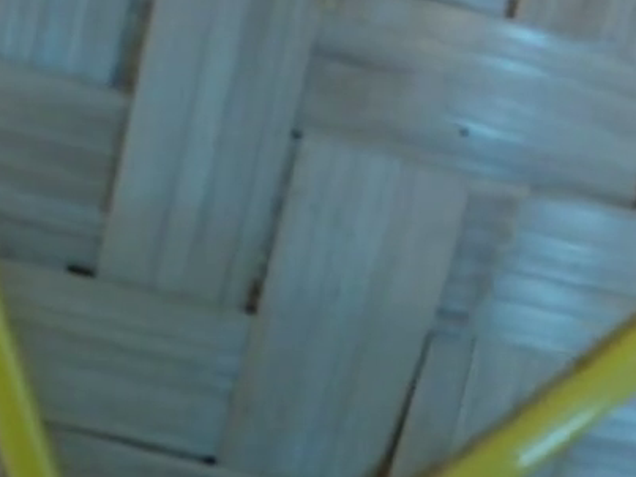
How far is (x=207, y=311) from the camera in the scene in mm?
123

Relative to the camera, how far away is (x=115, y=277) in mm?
123

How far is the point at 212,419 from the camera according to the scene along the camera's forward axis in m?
0.12

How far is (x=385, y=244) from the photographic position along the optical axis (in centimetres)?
12.3

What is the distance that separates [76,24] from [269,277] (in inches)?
1.07

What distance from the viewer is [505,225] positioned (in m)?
0.12

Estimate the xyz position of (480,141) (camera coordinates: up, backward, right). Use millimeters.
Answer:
(8, -123, 13)

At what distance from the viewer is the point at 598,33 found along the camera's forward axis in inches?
4.90

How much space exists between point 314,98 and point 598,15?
2.4 cm

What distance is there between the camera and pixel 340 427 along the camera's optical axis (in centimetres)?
12.4

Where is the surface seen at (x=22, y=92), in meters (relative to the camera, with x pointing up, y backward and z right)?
(0.013, -0.121, -0.025)

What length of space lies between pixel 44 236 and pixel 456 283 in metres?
0.04

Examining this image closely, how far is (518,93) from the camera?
0.12 metres

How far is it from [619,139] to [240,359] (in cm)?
3.6

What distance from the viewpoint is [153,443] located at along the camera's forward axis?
0.12m

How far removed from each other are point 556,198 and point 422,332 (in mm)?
16

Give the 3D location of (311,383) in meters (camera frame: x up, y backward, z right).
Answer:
(-0.012, -0.123, 0.000)
